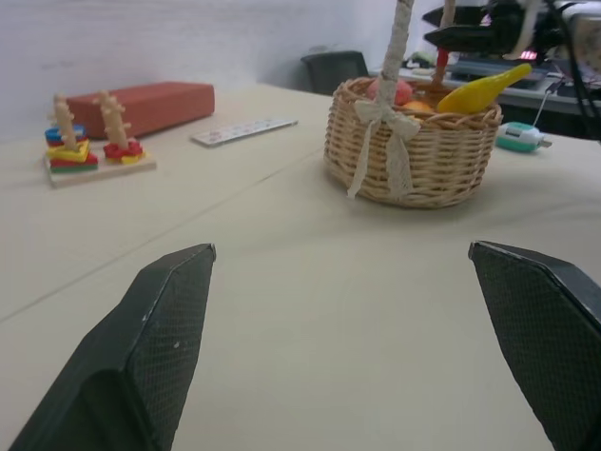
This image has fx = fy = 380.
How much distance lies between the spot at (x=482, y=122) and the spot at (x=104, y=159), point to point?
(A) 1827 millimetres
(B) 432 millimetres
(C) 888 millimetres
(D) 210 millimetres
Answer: (B) 432 millimetres
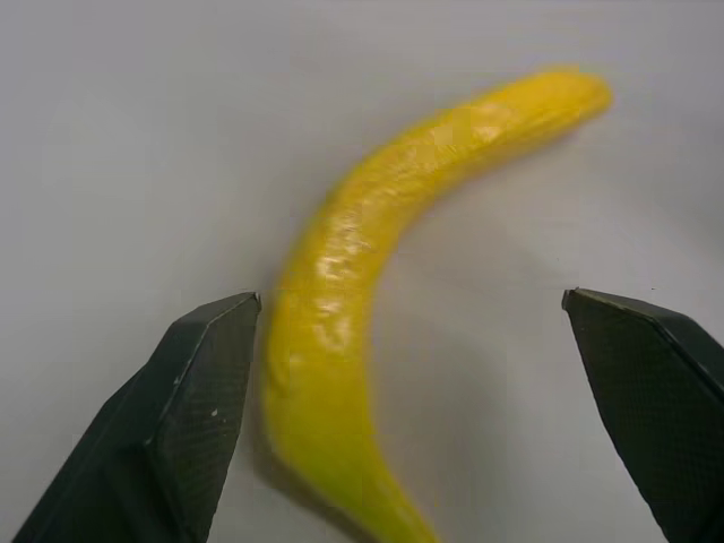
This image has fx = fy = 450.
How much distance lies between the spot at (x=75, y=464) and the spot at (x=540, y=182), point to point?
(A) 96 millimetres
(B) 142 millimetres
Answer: (B) 142 millimetres
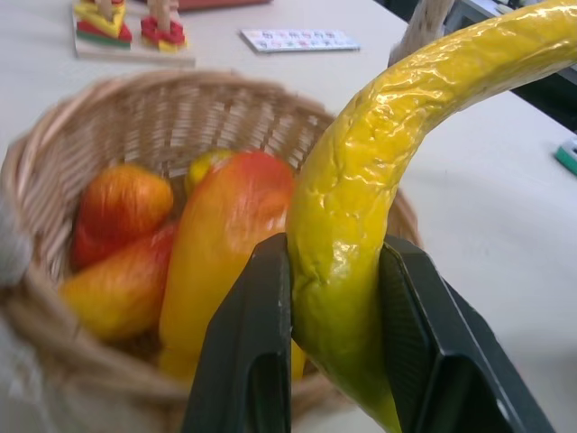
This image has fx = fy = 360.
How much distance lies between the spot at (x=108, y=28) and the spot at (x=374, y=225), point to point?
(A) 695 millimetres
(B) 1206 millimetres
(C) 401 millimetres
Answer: (C) 401 millimetres
